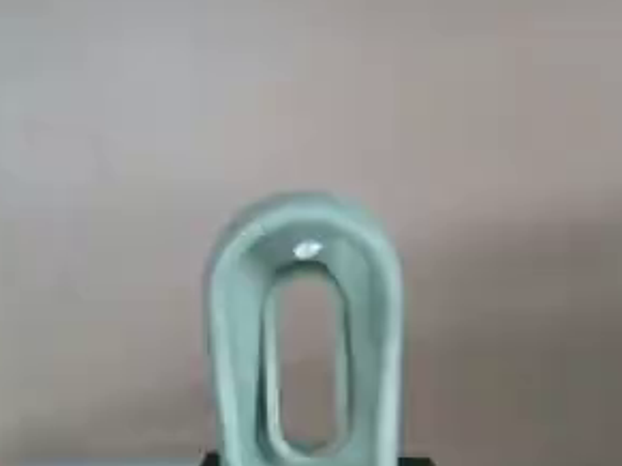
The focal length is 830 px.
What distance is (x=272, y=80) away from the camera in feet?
1.59

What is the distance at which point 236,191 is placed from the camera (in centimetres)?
49.2

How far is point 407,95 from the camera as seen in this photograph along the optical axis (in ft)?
1.58

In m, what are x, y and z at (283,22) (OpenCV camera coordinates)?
(-0.015, -0.122, 0.482)

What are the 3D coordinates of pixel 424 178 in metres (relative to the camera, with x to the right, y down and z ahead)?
(0.067, -0.032, 0.487)

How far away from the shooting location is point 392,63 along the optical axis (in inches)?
18.96

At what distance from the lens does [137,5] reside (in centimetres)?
48.4

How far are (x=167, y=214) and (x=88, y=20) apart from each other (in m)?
0.12

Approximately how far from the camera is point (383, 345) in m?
0.15

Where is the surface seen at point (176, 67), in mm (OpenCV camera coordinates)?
(-77, -96, 486)

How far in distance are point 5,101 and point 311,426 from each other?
262 mm

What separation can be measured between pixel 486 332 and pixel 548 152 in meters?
0.11

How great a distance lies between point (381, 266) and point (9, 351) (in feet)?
1.36

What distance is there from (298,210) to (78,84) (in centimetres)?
38.4

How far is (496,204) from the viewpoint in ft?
1.60

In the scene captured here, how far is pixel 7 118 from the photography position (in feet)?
1.62

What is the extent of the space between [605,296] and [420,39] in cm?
19.0

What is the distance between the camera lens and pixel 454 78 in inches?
18.94
